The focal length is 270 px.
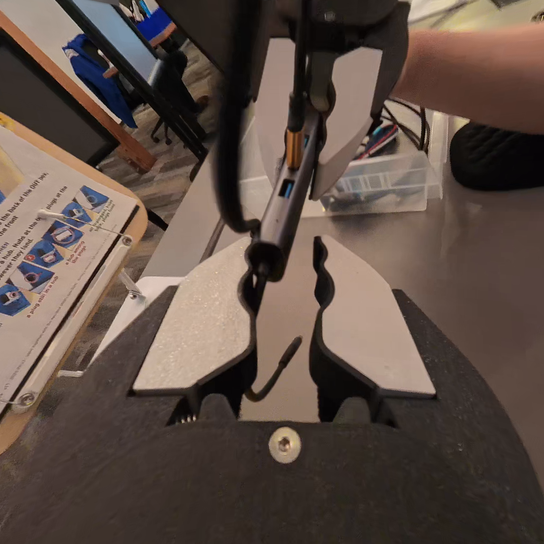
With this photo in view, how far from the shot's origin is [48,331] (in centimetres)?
31.4

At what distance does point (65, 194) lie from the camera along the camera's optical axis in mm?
346

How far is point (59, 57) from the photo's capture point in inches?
148.66

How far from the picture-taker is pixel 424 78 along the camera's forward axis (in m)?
0.238

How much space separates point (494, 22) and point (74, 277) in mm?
784

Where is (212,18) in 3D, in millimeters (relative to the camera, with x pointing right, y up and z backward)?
(-250, 1085, -1104)

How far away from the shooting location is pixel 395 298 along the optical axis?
8.8 centimetres

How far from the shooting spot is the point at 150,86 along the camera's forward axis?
759 mm

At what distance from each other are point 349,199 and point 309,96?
18.5cm

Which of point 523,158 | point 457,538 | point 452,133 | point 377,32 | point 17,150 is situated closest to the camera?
point 457,538

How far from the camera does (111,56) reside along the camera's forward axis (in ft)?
2.234

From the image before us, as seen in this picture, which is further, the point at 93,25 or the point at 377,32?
the point at 93,25

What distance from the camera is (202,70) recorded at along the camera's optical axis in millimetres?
3869

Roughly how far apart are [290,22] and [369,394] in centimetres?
20.1

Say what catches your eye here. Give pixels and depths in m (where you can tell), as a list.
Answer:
- grey table [470, 283]: 0.263 m
- plugged-in plug [294, 151]: 0.119 m
- clear plastic box [384, 186]
- instruction sheet [37, 266]: 0.320 m
- forearm [505, 75]: 0.224 m

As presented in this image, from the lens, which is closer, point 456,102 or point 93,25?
point 456,102

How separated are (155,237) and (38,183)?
1903 millimetres

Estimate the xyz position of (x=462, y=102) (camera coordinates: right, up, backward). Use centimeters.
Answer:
(19.3, 17.1, -24.8)
